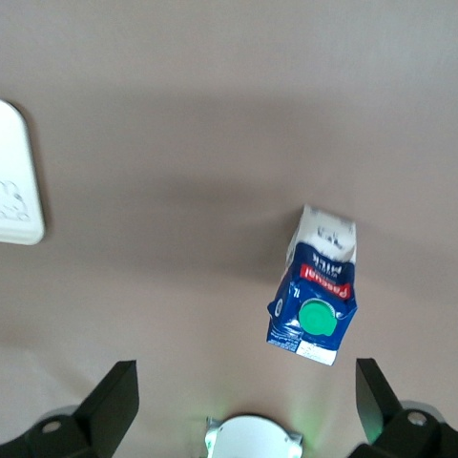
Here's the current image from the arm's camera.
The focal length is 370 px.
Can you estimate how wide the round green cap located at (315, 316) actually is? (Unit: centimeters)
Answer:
3.4 cm.
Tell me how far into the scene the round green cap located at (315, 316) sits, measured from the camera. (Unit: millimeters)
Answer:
342 mm.
